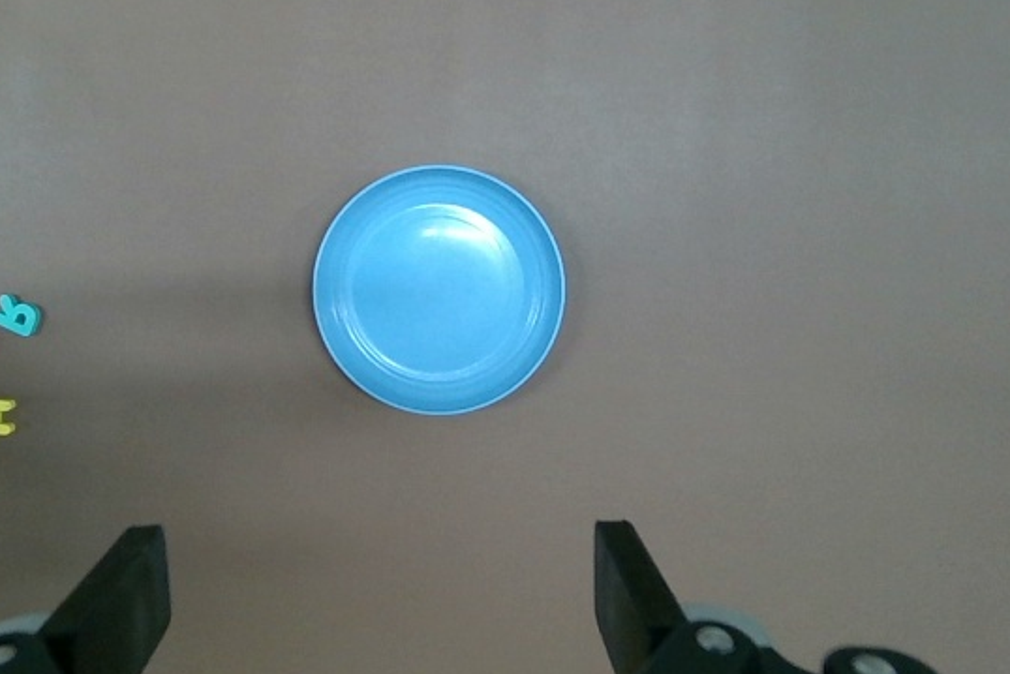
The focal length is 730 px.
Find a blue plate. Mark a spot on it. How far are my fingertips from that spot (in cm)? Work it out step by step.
Where the fingertips would meet: at (382, 532), depth ≈ 16.4 cm
Blue plate: at (440, 269), depth ≈ 58.6 cm
Forward = object depth − fingertip depth = 58.6 − 16.4 = 42.2 cm
Right of the fingertips ≈ 1.9 cm
Down from the fingertips ≈ -5.8 cm
Total distance = √(forward² + right² + down²) = √(42.2² + 1.9² + (-5.8)²) = 42.6 cm
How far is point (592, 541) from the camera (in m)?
0.605
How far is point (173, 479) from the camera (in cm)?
61.0
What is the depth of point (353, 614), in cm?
61.5
